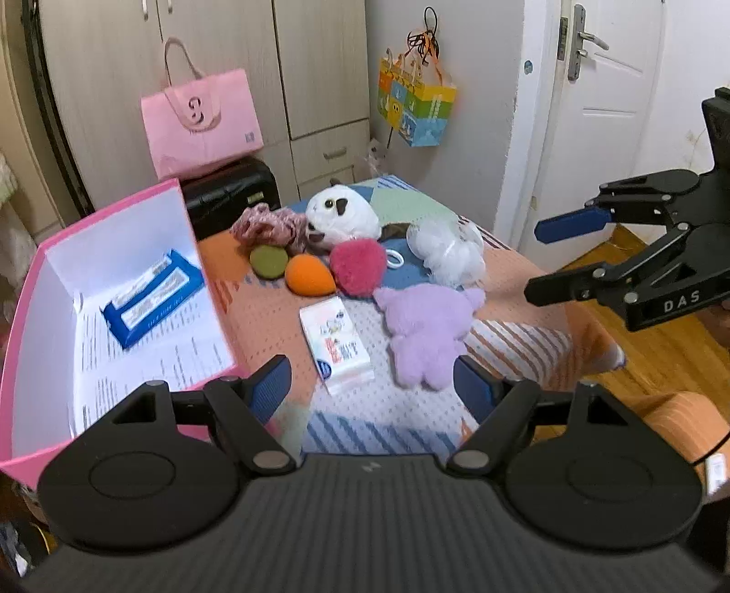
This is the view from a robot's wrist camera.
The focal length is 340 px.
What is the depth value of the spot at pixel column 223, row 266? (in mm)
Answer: About 389 millimeters from the camera.
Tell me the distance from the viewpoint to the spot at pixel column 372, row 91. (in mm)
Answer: That's 1152 millimeters.
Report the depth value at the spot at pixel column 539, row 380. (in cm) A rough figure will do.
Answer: It's about 27 centimeters away.
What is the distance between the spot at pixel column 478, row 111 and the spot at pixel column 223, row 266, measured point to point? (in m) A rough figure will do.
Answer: I get 0.75 meters.
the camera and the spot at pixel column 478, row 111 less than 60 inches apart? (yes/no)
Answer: yes
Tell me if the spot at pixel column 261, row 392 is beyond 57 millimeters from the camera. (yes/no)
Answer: yes
